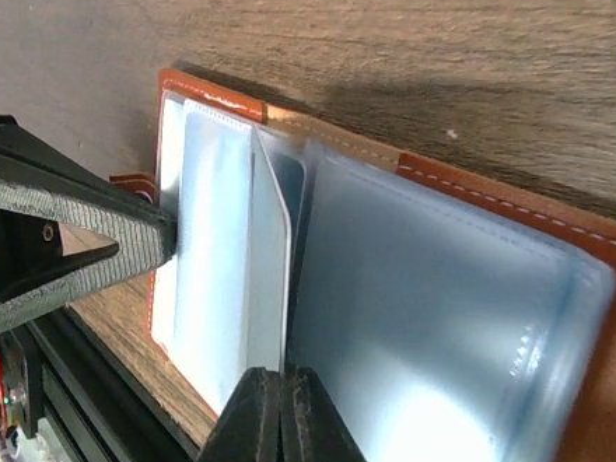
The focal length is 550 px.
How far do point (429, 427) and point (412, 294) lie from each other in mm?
25

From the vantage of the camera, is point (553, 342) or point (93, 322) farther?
point (93, 322)

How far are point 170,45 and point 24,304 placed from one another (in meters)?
0.098

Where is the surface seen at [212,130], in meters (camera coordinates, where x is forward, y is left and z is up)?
(0.150, 0.027, 0.028)

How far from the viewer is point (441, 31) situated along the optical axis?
0.340 ft

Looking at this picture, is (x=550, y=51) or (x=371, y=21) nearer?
(x=550, y=51)

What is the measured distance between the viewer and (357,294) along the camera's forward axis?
0.117 metres

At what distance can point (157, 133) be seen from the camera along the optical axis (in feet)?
0.627

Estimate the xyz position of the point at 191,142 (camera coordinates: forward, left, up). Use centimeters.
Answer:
(15.8, 3.4, 2.6)

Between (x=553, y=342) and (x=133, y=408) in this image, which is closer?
(x=553, y=342)

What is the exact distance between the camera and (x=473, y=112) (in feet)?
0.334

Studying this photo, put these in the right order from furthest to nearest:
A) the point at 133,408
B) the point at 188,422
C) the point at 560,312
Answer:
the point at 133,408, the point at 188,422, the point at 560,312

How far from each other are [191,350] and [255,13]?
0.105 meters

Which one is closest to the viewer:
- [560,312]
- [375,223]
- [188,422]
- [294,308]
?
[560,312]

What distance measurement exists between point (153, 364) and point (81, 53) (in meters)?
0.138

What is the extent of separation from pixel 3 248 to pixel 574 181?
172 millimetres

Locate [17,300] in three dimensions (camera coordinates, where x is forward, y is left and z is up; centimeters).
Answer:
(17.2, 9.4, -2.3)

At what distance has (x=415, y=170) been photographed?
10.7 centimetres

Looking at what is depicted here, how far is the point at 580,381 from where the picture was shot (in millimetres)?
87

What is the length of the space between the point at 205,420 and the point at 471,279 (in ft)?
0.435

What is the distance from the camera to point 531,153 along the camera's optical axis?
0.313 ft

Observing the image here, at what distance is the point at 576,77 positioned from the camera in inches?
3.47

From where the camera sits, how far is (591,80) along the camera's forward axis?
0.284 ft
